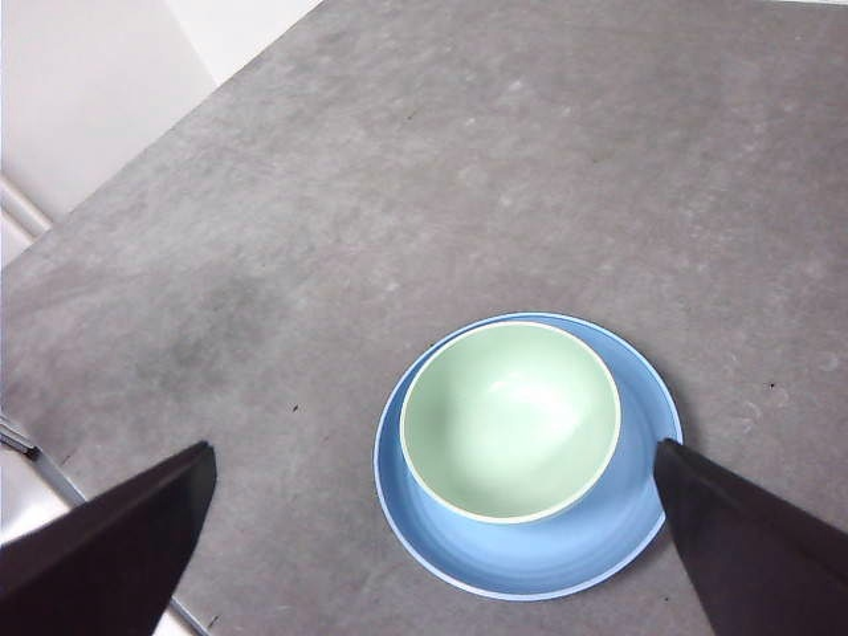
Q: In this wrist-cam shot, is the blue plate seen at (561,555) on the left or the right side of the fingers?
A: right
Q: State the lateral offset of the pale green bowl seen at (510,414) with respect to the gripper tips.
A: 2.1 inches right
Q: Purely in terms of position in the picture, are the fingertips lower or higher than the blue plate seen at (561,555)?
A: higher
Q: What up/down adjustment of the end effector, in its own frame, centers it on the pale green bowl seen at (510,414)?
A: 5.8 inches down
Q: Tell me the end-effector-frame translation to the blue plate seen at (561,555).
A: 3.0 inches right; 7.6 inches down; 7.1 inches forward
